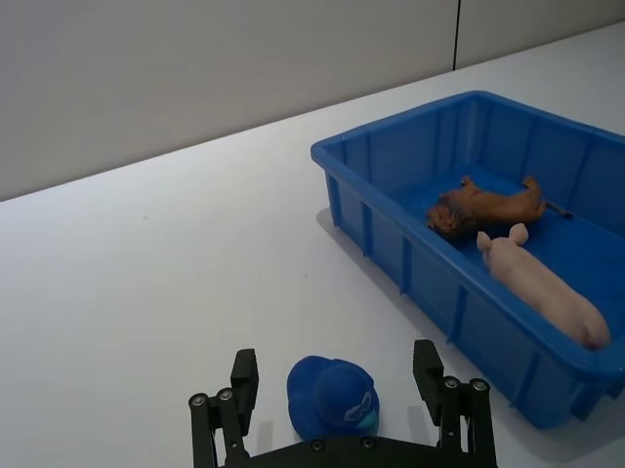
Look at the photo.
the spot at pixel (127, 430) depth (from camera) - 8 in
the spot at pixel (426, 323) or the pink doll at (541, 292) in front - The pink doll at (541, 292)
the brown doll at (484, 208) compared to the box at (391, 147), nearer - The brown doll
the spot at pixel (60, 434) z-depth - 8 in
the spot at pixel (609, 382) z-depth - 5 in
